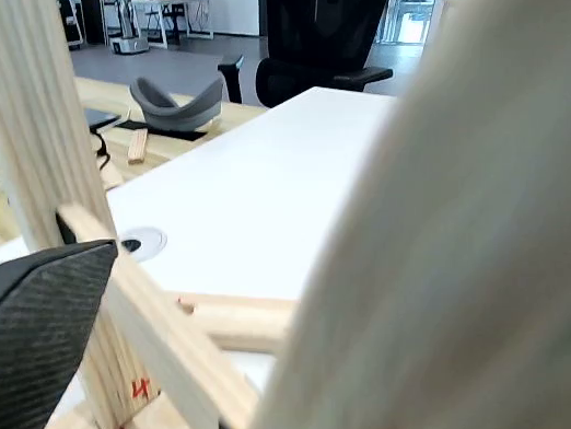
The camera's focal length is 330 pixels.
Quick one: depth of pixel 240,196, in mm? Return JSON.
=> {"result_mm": 441}
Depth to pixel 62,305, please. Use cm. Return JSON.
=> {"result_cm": 6.5}
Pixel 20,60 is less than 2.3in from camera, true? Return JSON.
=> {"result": false}
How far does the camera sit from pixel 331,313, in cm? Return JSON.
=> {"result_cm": 7.1}
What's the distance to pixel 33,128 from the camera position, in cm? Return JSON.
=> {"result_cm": 12.0}
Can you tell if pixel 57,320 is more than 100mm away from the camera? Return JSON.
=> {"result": false}
